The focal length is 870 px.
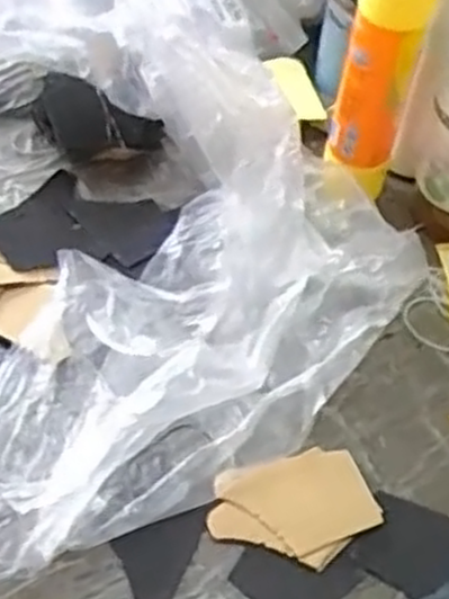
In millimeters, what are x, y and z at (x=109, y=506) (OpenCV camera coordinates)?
(-69, 124, 531)

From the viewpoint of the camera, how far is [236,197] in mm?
546

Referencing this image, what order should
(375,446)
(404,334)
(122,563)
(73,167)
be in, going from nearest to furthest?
(122,563) → (375,446) → (404,334) → (73,167)

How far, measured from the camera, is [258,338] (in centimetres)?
58.1

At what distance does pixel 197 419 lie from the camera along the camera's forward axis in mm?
581

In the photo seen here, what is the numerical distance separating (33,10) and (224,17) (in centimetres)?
24.7

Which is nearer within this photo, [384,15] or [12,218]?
[384,15]

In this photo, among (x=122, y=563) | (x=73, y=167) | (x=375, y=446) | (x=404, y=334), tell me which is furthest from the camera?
(x=73, y=167)

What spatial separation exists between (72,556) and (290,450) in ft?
0.499

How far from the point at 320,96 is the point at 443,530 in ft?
1.379

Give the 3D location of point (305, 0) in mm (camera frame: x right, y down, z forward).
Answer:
(73, -270, 781)

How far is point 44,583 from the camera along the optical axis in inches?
20.23

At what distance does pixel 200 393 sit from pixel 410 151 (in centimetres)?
33.1

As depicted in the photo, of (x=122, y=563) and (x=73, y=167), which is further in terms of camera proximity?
(x=73, y=167)

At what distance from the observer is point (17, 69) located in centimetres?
74.2

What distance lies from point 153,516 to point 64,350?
5.00 inches

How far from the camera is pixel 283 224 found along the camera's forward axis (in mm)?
576

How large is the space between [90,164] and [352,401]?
0.968 ft

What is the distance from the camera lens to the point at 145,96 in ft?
2.190

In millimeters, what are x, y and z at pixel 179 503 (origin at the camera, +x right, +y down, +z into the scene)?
(-28, 125, 544)

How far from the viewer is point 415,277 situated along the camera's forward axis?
0.594 m

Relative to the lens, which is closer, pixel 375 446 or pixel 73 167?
pixel 375 446

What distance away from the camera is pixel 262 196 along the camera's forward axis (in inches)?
21.76
